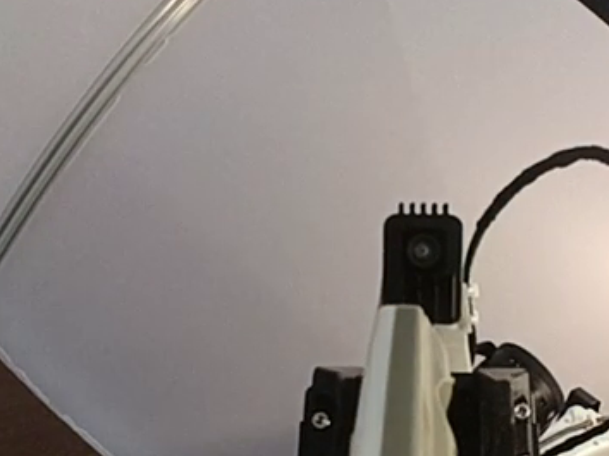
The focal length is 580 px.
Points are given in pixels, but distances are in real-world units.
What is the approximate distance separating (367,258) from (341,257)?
35mm

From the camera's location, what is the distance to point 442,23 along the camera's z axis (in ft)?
2.630

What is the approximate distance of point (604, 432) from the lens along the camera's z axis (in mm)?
428

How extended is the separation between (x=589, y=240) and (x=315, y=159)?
39.1cm

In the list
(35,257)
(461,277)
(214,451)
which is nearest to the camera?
(461,277)

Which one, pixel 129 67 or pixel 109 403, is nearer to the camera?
pixel 109 403

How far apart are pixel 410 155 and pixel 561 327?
0.311 m

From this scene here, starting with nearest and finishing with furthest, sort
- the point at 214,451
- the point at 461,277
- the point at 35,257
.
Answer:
the point at 461,277
the point at 214,451
the point at 35,257

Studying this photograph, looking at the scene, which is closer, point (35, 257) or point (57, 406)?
point (57, 406)

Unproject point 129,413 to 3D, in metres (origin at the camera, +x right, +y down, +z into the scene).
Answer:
(-0.255, 0.257, 0.776)

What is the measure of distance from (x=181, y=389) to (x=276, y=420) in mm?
139

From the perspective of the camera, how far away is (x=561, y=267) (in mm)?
718

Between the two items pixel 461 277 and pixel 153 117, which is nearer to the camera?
pixel 461 277

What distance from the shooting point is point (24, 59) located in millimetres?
658

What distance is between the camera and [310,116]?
806 millimetres

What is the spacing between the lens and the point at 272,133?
80.9 cm

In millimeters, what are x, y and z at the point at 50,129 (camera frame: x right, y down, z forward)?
(-376, -149, 801)

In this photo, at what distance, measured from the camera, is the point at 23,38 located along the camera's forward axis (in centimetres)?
63.1

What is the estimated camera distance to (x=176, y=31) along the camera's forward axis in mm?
849

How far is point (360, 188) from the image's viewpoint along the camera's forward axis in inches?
30.82

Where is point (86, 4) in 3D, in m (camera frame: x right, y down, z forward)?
(-0.289, -0.293, 0.692)

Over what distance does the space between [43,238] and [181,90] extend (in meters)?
0.301

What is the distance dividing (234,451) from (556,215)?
1.787ft
